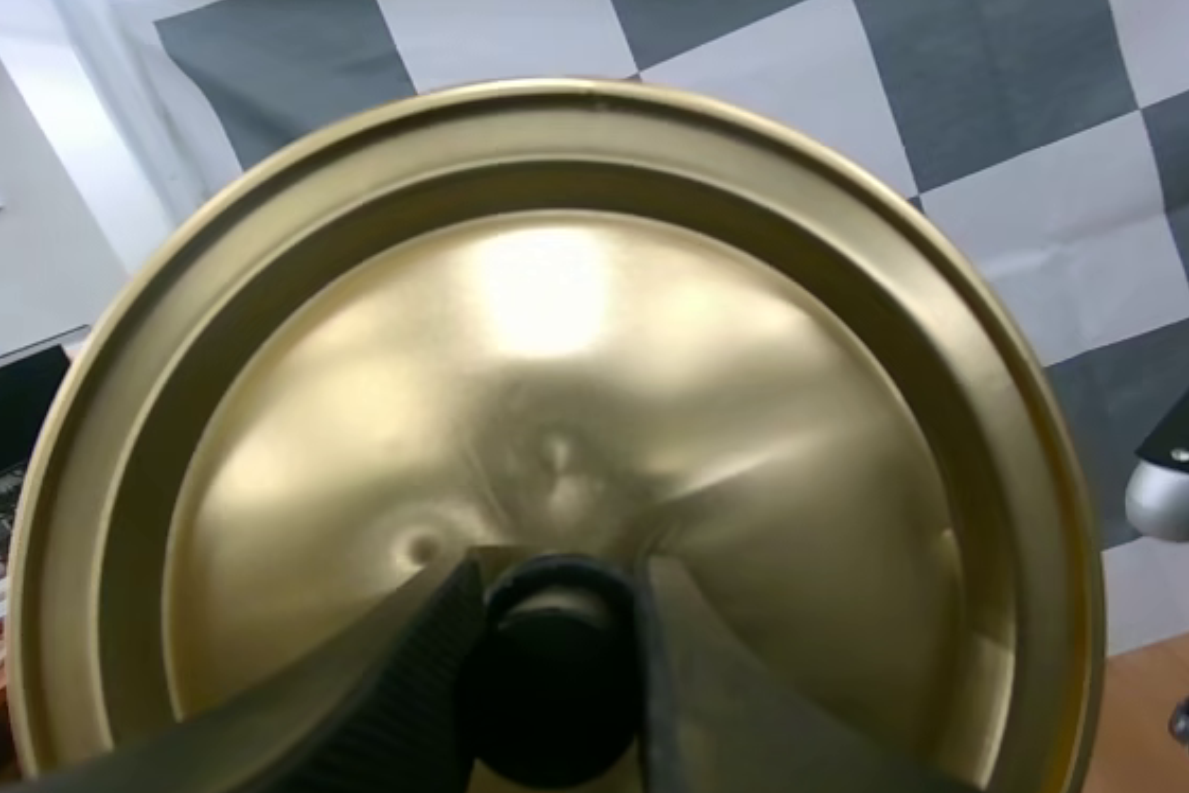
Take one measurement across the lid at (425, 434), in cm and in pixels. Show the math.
Physical span ~ 17.6 cm
Edges: (58, 401), (1082, 495)
Span in the image = sqrt((1082 - 58)**2 + (495 - 401)**2) = 1028 px
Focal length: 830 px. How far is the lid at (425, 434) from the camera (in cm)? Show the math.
Depth = focal length * physical span / span in the image = 830 * 17.6 / 1028 = 14.2 cm
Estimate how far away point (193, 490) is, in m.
0.147
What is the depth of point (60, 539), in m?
0.140
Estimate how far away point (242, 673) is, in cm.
14.3
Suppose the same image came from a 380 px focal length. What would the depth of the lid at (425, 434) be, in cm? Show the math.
Depth = focal length * physical span / span in the image = 380 * 17.6 / 1028 = 6.5 cm
